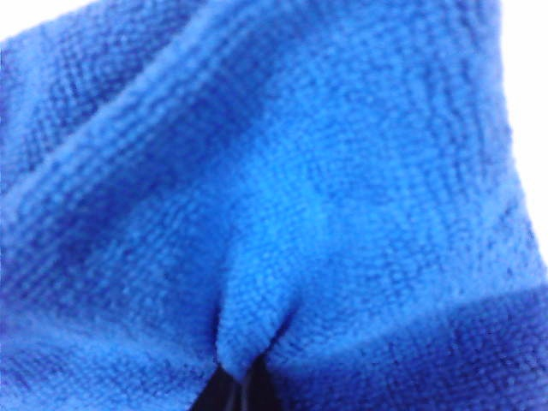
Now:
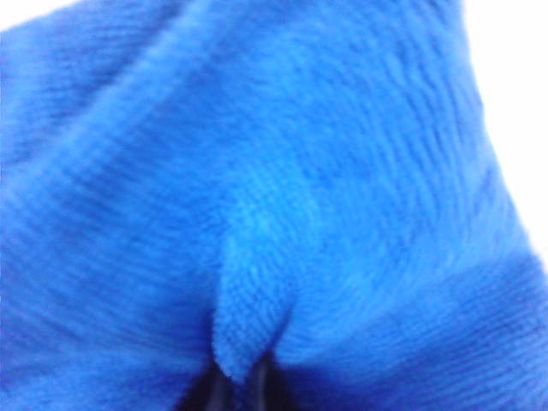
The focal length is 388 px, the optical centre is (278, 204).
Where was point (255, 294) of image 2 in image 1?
moved
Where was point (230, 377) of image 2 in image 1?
moved
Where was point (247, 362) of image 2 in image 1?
moved
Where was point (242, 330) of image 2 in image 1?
moved
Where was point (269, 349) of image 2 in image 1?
moved
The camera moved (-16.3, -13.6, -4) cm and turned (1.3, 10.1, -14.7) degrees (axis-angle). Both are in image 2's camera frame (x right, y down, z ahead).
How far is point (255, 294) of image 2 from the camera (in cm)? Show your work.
Same point in image 1: it moved, so can't triangulate
Depth by eye ≈ 8.4 cm
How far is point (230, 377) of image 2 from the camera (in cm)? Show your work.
Same point in image 1: it moved, so can't triangulate
Depth by eye ≈ 8.2 cm
